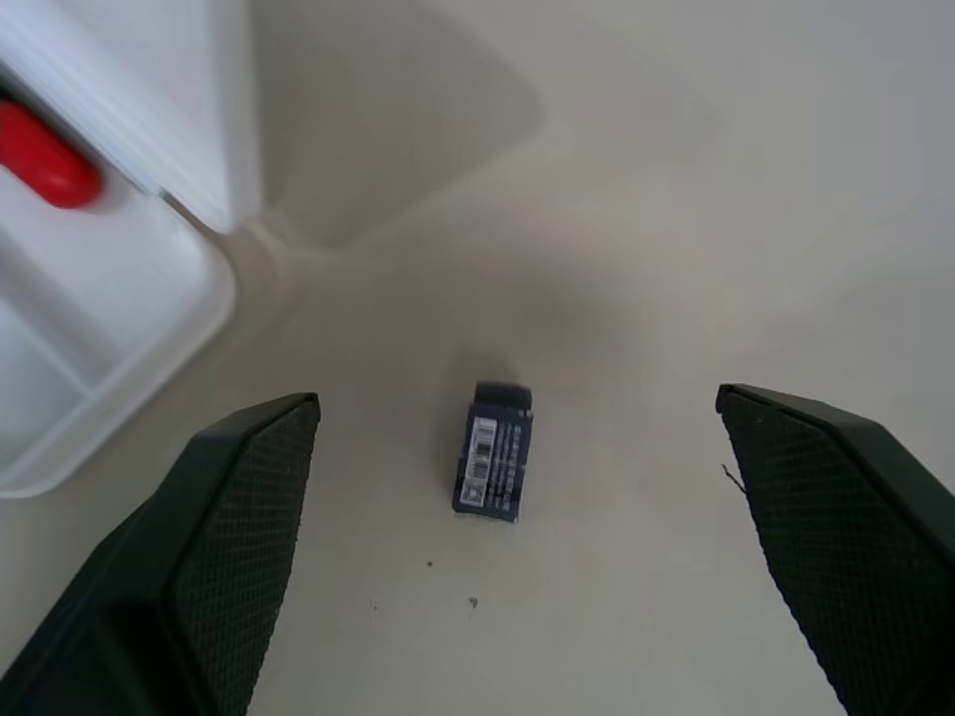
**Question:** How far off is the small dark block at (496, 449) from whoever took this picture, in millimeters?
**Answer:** 142 mm.

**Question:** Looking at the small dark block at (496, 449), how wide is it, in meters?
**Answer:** 0.015 m.

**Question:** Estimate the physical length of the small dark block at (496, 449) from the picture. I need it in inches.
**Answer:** 1.3 in.

